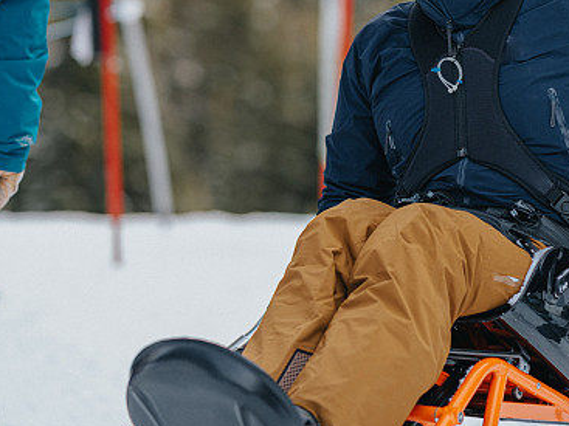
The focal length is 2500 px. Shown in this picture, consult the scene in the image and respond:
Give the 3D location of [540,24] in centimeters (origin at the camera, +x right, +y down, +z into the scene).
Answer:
(53, -39, 516)

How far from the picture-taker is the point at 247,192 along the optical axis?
43.8 meters

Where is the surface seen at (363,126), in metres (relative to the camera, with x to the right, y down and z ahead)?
(0.18, -0.20, 5.71)

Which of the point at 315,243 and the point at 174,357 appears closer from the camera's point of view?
the point at 174,357

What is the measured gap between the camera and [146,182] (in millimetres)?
36099

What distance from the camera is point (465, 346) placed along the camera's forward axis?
5152mm

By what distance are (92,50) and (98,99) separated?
61.4 feet

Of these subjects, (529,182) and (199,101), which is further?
(199,101)

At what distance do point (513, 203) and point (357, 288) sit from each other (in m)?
0.75

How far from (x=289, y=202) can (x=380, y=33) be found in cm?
3787

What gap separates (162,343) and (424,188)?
1.51m

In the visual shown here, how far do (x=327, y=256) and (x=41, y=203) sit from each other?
28.5 meters

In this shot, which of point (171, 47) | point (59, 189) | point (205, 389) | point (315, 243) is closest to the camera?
point (205, 389)

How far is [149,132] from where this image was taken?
710 inches

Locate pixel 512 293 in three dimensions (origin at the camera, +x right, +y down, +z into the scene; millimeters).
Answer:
(433, 153, 4742)

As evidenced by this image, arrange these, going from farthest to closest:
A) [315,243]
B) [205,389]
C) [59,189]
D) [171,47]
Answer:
[171,47]
[59,189]
[315,243]
[205,389]

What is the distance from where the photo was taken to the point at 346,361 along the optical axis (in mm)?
4097

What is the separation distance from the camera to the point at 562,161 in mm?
5165

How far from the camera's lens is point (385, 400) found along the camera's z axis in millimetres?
4111

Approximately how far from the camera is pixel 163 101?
130 ft

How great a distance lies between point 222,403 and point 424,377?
0.56 m

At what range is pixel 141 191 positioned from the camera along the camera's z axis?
3604 cm

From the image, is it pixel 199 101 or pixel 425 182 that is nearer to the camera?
pixel 425 182
